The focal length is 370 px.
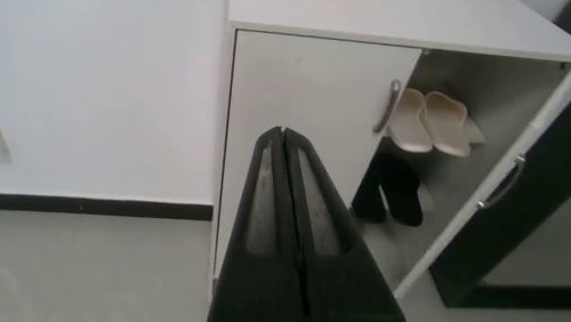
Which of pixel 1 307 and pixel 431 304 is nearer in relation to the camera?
pixel 1 307

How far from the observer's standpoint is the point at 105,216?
111.9 cm

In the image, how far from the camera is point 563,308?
1235mm

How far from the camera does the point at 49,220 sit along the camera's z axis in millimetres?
1071

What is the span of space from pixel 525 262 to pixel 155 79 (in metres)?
0.99

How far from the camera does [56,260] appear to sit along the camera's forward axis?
1.00 metres

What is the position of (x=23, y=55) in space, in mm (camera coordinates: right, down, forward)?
(-564, -228, 752)

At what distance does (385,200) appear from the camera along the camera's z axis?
910mm

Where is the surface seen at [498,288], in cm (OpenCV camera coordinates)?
(59.0, 35.4, 109.6)

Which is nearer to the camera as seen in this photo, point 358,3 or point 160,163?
point 358,3

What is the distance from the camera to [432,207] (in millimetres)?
924

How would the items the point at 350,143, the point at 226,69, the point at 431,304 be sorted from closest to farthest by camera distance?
1. the point at 226,69
2. the point at 350,143
3. the point at 431,304

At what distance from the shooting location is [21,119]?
2.823 feet

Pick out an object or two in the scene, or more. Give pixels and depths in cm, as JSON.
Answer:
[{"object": "beige slippers", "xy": [436, 119], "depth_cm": 74.7}, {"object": "black slippers", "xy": [397, 193], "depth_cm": 90.9}]

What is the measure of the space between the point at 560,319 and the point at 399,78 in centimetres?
113.4

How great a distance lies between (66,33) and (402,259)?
0.98 meters

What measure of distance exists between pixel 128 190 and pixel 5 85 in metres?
0.42

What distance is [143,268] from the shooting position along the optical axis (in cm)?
103.7
